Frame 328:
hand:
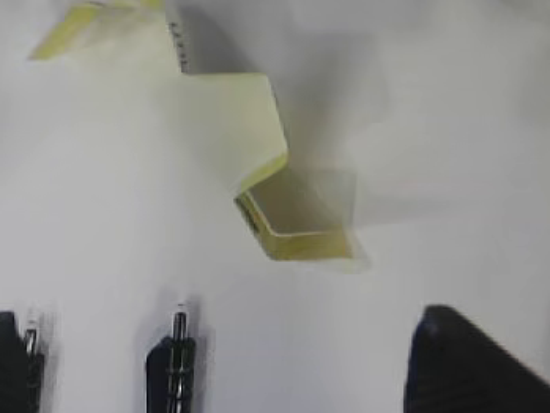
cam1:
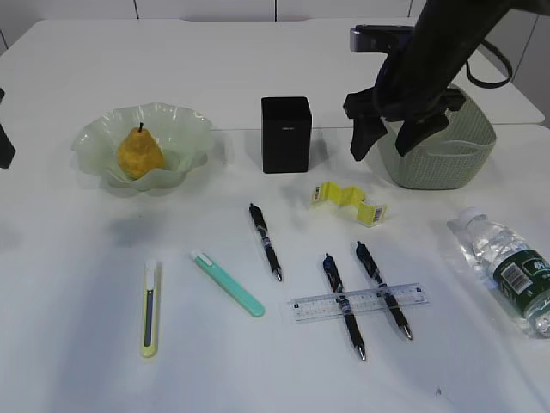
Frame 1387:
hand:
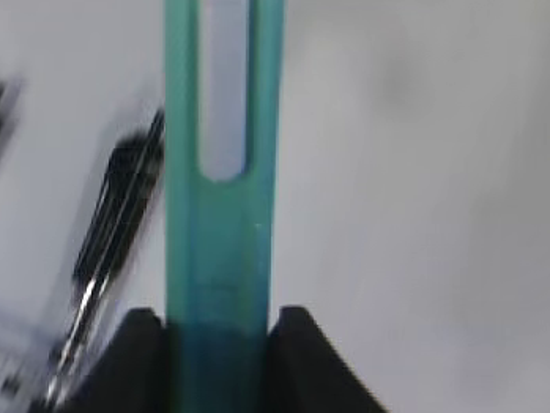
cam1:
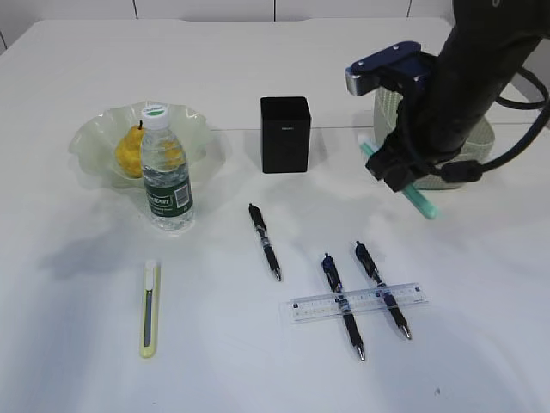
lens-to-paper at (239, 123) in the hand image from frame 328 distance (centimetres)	24
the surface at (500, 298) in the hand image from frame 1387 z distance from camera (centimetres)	27
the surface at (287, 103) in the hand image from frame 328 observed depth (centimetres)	24
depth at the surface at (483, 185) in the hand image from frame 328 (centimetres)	24
